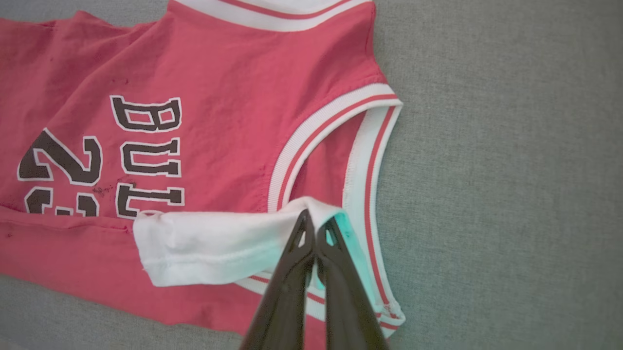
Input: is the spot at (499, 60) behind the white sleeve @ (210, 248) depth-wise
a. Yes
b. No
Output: a
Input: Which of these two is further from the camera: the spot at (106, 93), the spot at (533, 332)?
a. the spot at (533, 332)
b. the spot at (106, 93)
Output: b
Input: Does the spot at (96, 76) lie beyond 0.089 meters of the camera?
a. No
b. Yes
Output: b
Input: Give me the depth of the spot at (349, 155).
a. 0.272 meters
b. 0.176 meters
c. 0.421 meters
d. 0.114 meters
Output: b
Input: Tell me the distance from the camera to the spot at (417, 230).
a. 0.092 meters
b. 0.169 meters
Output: b
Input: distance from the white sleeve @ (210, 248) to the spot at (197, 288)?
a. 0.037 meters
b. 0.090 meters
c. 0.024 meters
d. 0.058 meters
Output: d
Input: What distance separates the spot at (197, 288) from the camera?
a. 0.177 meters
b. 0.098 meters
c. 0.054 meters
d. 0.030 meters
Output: a
